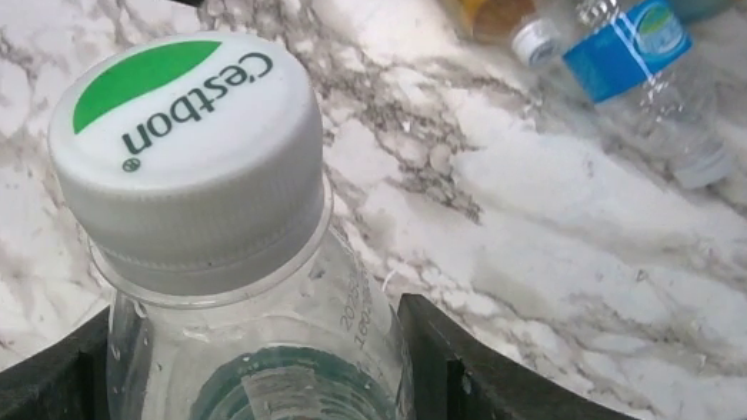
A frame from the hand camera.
Find the blue label located at (x=643, y=42) in the image. Is the green label located at (x=147, y=70) to the right or left of it?
Answer: left
If a person carried the blue label located at (x=643, y=42) to the green label located at (x=147, y=70), would they be moving it farther from the camera or closer to the camera?
Answer: closer
Is the width of the blue label located at (x=643, y=42) over 2 cm?
Answer: yep
